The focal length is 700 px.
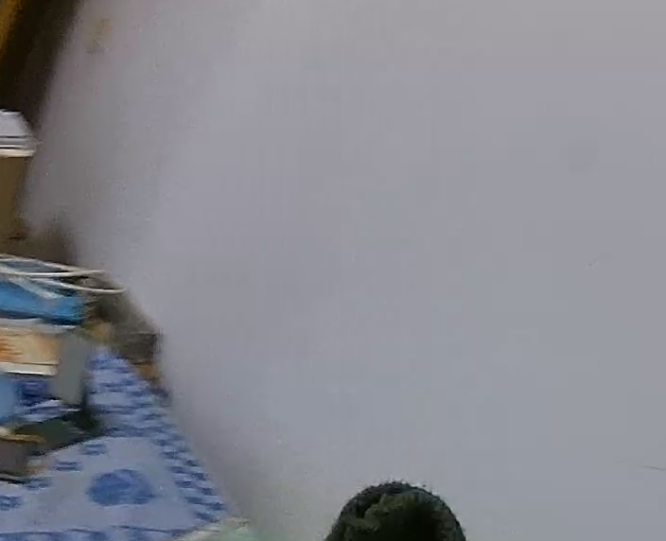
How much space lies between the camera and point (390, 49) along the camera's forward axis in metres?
0.824

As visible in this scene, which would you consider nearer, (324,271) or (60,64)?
(324,271)

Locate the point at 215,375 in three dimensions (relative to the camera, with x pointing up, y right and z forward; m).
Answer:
(-0.146, -0.172, 1.000)

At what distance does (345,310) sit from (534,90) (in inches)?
12.78

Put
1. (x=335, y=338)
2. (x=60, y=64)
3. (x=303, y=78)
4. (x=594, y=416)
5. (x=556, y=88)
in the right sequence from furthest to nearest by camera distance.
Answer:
(x=60, y=64), (x=303, y=78), (x=335, y=338), (x=556, y=88), (x=594, y=416)

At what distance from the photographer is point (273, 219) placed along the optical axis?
3.086 feet

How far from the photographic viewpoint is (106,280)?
4.302 ft

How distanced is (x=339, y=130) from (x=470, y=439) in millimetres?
423

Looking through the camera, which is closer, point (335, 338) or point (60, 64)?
point (335, 338)

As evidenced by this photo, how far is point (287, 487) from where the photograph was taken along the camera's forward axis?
0.839 meters

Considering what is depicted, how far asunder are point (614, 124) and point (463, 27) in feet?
0.782

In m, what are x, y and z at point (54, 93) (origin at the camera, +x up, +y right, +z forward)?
(0.551, -0.842, 1.950)

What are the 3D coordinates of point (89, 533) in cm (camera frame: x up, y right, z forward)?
(-25.4, -25.9, 65.3)

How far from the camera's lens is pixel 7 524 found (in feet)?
2.026

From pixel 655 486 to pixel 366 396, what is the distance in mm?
344

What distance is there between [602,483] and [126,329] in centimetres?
84.9

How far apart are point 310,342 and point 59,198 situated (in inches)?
44.40

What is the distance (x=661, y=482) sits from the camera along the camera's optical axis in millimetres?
486

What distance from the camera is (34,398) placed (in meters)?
0.853

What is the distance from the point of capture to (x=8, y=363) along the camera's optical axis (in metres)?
0.898

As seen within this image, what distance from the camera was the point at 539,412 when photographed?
1.923 ft

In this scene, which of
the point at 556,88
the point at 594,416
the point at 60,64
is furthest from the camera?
the point at 60,64

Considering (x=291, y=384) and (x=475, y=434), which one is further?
(x=291, y=384)
